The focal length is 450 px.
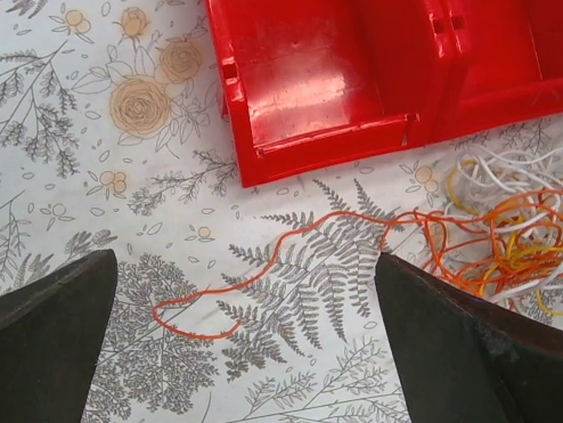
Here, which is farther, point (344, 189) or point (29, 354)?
point (344, 189)

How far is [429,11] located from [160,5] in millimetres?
169

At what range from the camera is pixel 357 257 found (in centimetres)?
30.8

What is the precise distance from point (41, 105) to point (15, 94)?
0.059 feet

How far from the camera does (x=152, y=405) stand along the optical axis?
28.5cm

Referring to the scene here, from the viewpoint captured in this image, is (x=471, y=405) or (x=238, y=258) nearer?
(x=471, y=405)

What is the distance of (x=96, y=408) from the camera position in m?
0.28

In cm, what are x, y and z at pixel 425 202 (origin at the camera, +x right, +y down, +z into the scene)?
(9.9, -0.6, 31.7)

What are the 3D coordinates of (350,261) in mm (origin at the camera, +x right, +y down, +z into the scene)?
(46, 34, 308)

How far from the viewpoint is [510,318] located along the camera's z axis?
0.10m

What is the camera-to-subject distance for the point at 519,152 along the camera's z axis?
1.069 feet

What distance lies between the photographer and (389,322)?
0.466 feet

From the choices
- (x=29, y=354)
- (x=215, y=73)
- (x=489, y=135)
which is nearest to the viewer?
(x=29, y=354)

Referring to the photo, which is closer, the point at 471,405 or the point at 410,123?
the point at 471,405

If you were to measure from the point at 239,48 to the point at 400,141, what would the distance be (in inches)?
4.75

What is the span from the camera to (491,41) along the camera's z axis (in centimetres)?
32.4

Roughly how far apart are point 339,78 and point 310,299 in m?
0.15

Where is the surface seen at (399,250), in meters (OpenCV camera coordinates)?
(0.081, 0.027, 0.313)

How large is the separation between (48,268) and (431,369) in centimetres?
25.0

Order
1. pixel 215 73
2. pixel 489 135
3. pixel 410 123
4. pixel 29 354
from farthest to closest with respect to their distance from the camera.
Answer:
1. pixel 489 135
2. pixel 215 73
3. pixel 410 123
4. pixel 29 354

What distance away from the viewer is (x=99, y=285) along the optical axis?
0.13m

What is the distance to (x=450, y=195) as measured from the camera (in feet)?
1.05
